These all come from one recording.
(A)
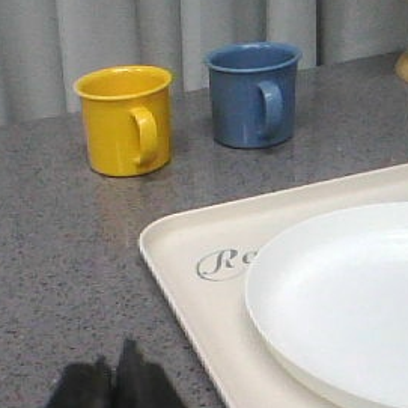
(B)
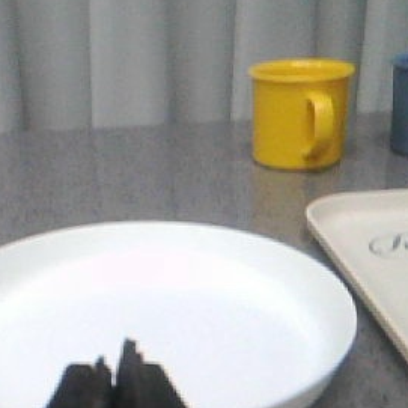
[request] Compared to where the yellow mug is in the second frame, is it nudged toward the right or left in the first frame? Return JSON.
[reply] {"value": "left"}
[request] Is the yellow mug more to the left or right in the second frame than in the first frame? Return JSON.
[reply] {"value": "right"}
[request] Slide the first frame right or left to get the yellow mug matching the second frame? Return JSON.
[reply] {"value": "right"}
